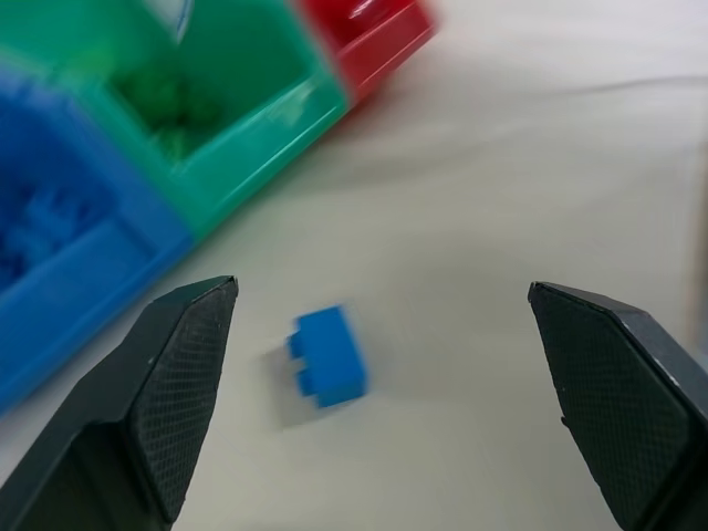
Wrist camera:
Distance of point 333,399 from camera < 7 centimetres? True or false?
false
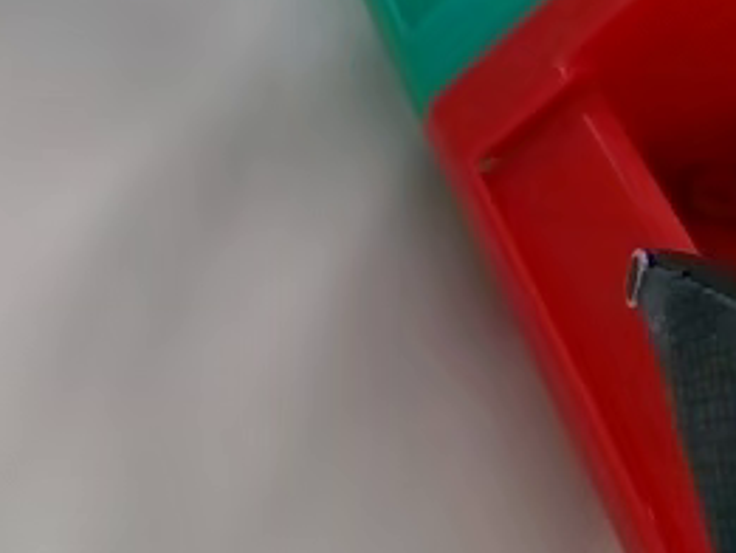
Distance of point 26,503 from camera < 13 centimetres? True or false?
false
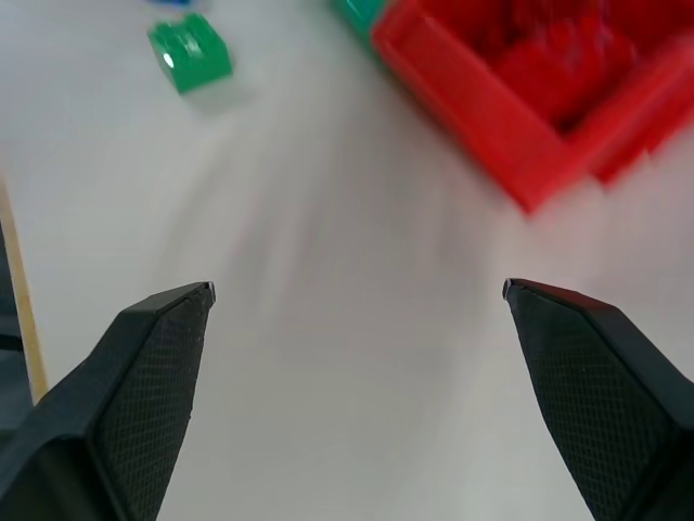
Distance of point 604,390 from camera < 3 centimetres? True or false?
false
